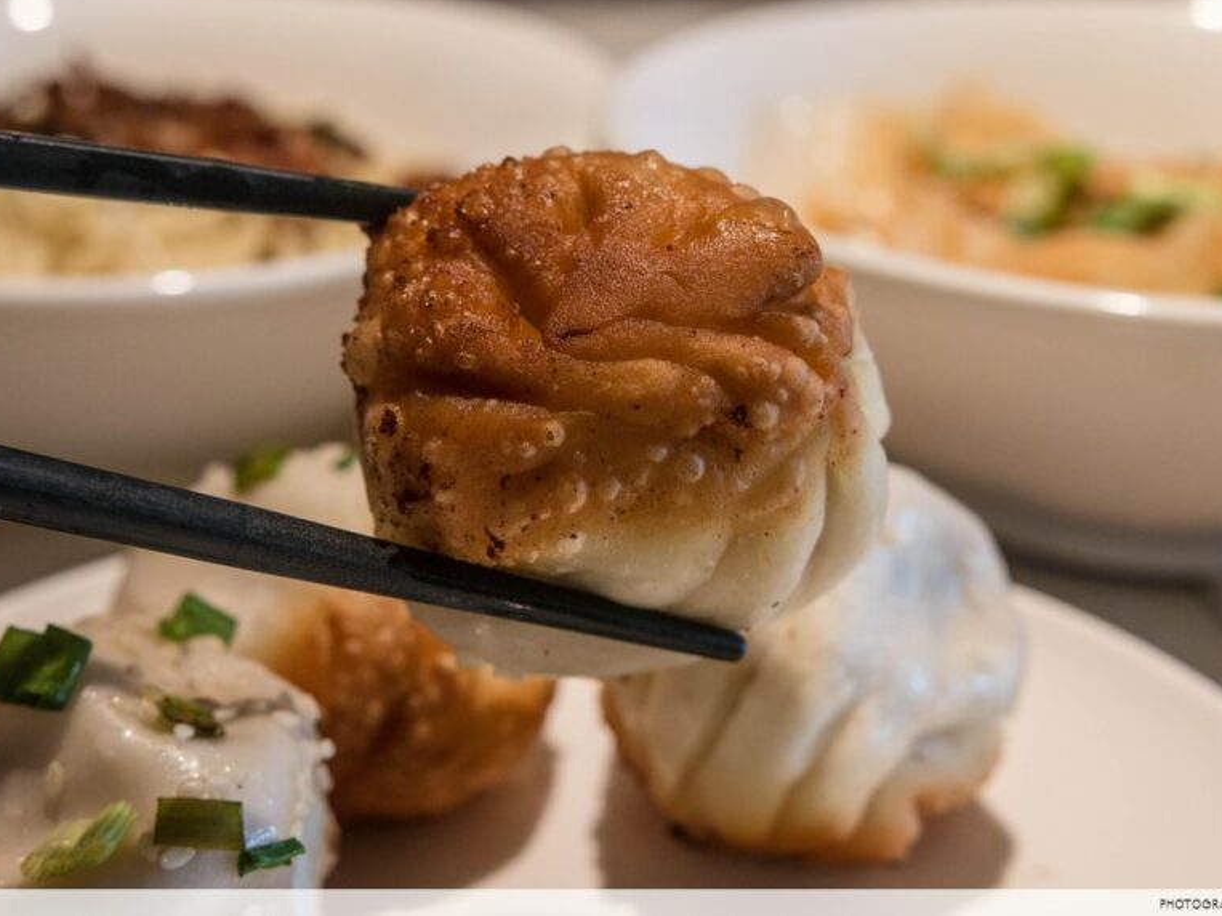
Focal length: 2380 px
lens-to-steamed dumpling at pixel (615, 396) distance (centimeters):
21.0
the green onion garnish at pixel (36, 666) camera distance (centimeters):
23.5
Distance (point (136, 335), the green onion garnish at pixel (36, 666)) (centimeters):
10.7
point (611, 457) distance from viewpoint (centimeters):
21.2
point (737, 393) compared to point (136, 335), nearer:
point (737, 393)
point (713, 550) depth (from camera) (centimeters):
21.7
